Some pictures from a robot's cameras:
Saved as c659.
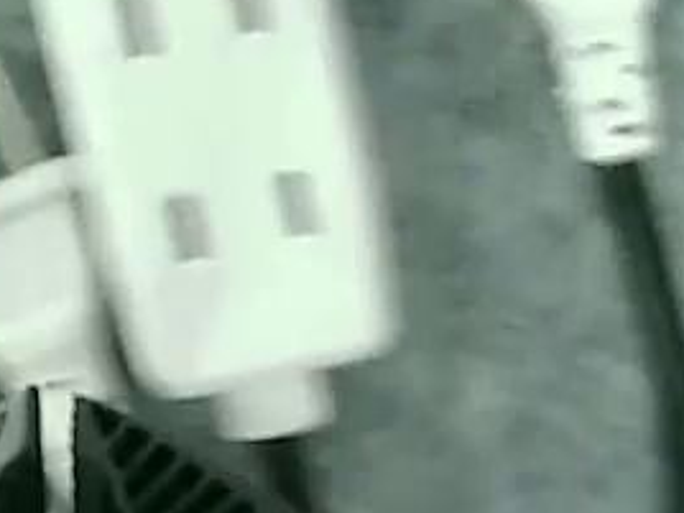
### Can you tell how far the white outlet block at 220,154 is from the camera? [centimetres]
11.6

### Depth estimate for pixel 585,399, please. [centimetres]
15.1

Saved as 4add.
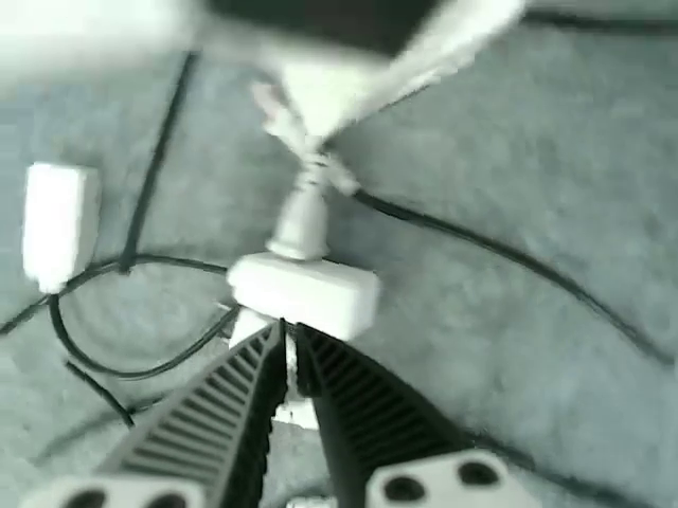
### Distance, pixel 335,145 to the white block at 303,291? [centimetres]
5.6

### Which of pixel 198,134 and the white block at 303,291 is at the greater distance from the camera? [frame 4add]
pixel 198,134

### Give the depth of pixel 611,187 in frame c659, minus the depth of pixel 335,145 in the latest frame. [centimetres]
-3.2

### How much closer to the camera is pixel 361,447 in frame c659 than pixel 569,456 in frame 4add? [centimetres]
2.5

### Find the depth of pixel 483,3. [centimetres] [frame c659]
13.7

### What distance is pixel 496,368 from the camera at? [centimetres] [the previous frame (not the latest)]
14.7

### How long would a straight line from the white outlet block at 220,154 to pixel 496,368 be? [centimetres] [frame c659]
4.9

